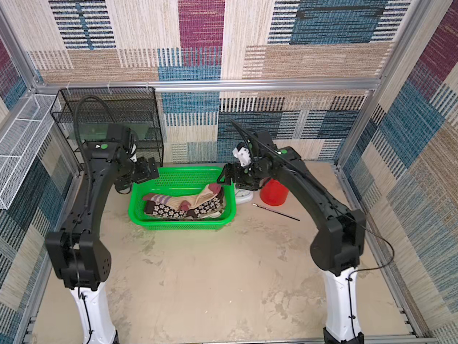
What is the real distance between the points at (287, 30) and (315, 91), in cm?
26.4
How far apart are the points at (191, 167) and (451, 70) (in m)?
0.89
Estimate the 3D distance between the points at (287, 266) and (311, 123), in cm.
58.2
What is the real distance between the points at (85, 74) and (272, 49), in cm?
62.2
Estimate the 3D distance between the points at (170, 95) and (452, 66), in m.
0.81
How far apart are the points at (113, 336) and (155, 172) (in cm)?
43.8
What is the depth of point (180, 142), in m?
1.19
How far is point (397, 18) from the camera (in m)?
0.82
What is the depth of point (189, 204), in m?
1.01
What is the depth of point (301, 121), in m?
1.11
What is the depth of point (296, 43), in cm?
86.8
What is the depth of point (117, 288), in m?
0.89
